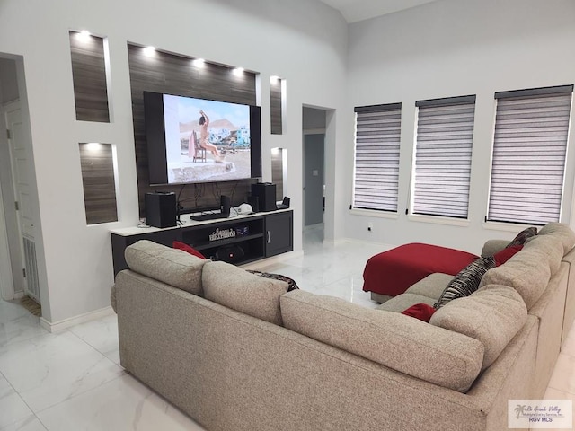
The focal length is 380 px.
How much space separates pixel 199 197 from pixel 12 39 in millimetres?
2277

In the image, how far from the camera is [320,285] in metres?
4.47

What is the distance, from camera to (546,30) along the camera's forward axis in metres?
4.72

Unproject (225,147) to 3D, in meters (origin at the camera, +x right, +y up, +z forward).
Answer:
(-0.74, 0.81, 4.57)

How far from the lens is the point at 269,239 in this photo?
4.94 metres

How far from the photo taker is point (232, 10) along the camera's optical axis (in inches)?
178

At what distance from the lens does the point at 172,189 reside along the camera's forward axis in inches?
169

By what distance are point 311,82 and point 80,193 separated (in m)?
3.69

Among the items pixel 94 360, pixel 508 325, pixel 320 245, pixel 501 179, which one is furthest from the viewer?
pixel 320 245

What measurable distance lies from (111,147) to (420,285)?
122 inches

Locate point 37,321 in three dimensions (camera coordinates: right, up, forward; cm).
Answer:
(-231, -98, 352)

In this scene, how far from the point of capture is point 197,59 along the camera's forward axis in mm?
4348

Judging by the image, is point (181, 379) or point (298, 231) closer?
point (181, 379)

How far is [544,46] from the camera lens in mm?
4754

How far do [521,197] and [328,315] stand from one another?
468 cm

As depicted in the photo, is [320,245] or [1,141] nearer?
[1,141]

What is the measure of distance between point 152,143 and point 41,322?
195 centimetres

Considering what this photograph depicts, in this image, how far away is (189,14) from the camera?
4.11 m

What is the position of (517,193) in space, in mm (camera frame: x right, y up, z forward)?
(3114, 297, 5145)

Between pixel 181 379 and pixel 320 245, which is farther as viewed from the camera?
pixel 320 245

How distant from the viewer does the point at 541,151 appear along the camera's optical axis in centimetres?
494

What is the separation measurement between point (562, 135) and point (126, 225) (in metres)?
5.28

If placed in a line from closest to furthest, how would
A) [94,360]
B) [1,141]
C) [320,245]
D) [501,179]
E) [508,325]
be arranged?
[508,325] < [94,360] < [1,141] < [501,179] < [320,245]
